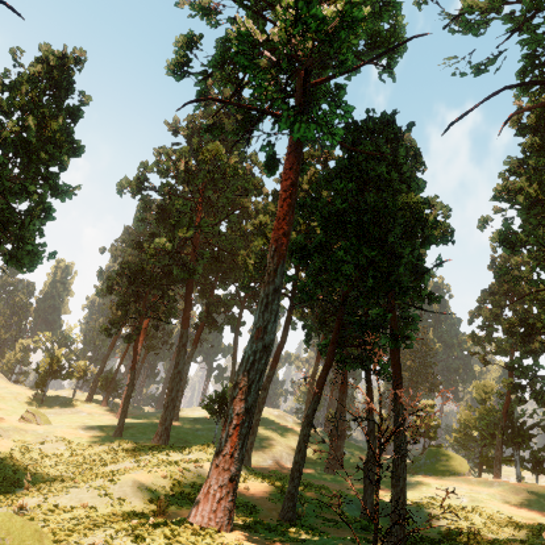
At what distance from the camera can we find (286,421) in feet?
198

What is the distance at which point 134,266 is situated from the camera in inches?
1663

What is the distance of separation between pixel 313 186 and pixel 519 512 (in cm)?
2930

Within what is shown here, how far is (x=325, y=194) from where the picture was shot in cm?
3863

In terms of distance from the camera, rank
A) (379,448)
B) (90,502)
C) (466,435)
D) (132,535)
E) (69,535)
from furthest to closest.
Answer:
(466,435)
(90,502)
(69,535)
(132,535)
(379,448)

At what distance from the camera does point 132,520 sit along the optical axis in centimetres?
1605

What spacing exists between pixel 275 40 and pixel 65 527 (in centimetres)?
2217

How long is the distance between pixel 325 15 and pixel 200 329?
43.9 metres

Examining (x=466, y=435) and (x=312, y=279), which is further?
(x=466, y=435)

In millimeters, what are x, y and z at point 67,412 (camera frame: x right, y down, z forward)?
(-24359, 16550, 47887)

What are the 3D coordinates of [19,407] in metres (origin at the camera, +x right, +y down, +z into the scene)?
(-30.66, 16.23, 48.24)

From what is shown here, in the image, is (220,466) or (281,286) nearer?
(220,466)

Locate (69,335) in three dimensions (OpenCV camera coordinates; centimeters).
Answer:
(-3671, 1117, 7257)

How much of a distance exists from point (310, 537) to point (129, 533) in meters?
6.40

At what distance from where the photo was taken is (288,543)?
1452 centimetres

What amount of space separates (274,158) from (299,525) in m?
20.3

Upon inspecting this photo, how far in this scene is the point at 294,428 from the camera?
181 ft

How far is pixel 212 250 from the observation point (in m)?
52.0

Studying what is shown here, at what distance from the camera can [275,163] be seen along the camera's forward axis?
2682 cm

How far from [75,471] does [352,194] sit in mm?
25642

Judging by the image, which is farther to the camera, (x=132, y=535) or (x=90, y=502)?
(x=90, y=502)

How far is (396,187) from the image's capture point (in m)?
24.9

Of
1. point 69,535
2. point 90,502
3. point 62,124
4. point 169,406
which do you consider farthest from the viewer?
point 169,406
